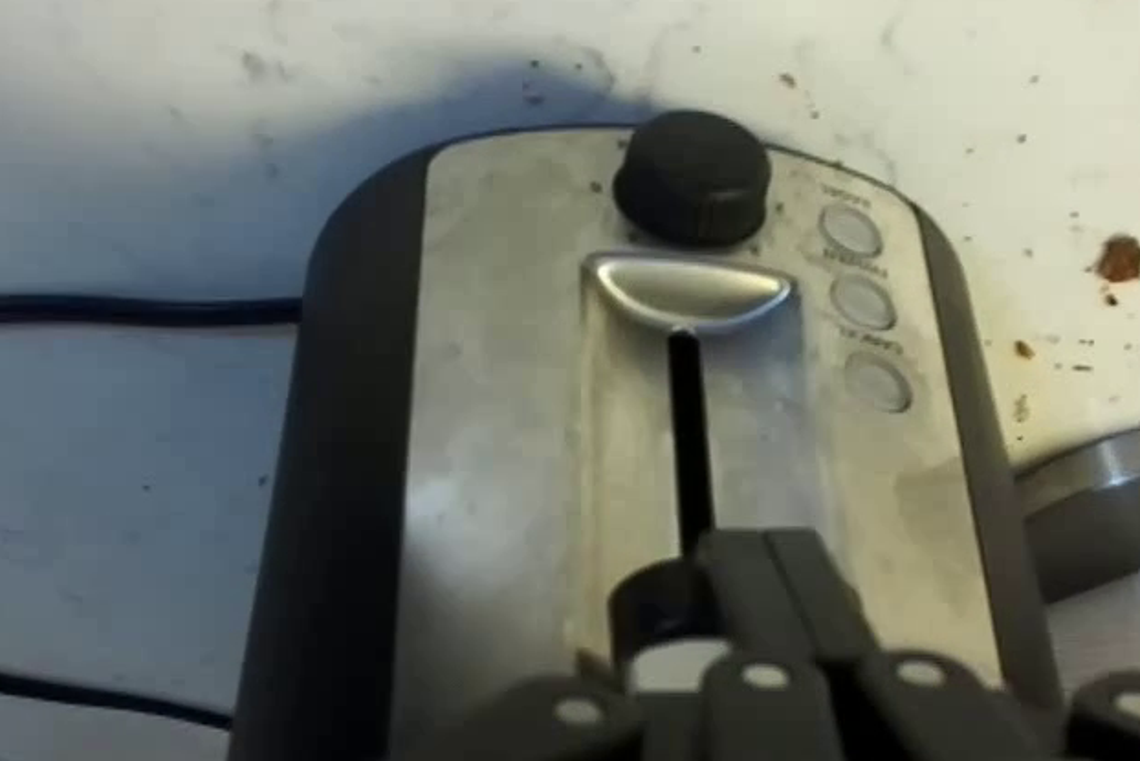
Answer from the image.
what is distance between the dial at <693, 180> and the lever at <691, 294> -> Looks like 0.8 inches.
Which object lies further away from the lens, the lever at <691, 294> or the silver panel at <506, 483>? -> I'd go with the lever.
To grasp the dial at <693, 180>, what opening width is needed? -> Around 1.1 inches across.
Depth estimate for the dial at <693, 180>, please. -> About 9.2 inches from the camera.
